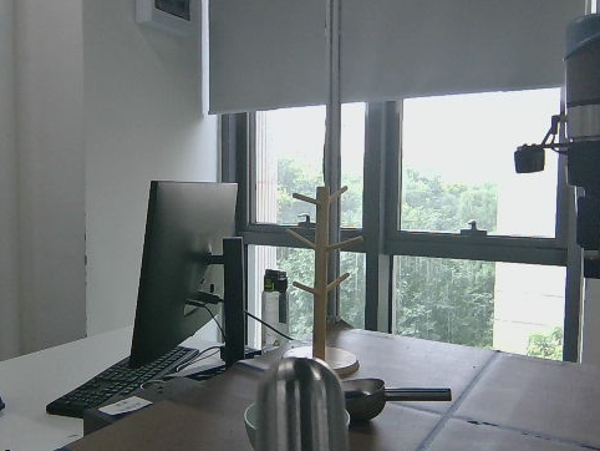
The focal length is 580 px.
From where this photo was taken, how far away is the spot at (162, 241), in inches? 38.9 in or so.
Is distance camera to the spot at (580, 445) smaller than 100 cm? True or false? True.
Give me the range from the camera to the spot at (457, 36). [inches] Close to 94.6 in.
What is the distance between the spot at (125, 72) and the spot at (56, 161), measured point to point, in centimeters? That's roughly 48.2 cm.
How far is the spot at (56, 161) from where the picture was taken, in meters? 2.338 m or so.
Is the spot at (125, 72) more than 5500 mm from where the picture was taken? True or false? False.
